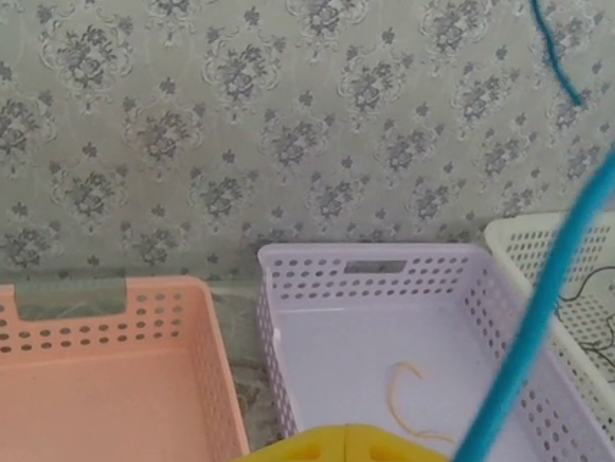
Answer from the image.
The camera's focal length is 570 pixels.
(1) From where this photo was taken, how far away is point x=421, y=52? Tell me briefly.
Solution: Roughly 49.2cm from the viewpoint.
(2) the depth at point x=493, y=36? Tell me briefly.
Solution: 49.8cm, roughly.
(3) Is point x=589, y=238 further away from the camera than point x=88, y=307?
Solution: Yes.
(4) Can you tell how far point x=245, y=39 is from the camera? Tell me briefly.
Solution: 44.8cm or so.
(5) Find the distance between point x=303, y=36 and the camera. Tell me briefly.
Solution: It's 45.8cm away.
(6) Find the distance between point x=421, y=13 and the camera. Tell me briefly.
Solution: I'd estimate 46.8cm.
